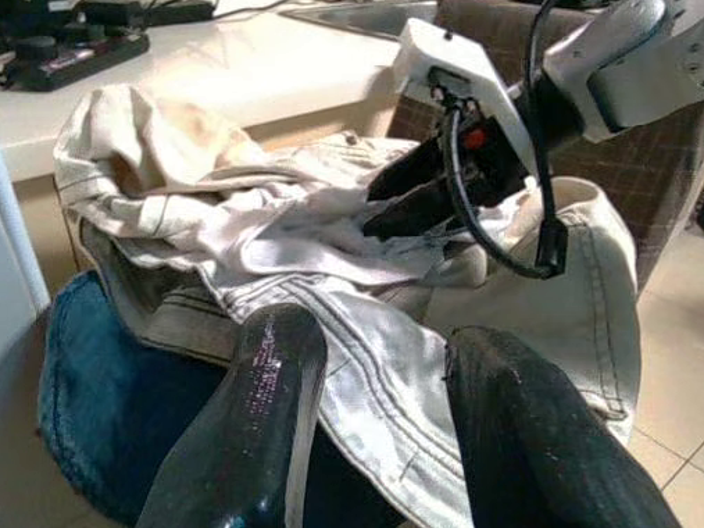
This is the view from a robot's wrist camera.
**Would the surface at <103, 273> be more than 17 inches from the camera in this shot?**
No.

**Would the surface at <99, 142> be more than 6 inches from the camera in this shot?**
Yes.

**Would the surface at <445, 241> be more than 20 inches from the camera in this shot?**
No.

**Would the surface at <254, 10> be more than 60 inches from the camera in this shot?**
No.

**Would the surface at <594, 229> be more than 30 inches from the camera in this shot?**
No.

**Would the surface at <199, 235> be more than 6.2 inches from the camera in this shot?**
Yes.

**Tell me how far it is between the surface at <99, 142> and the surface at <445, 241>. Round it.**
9 inches.

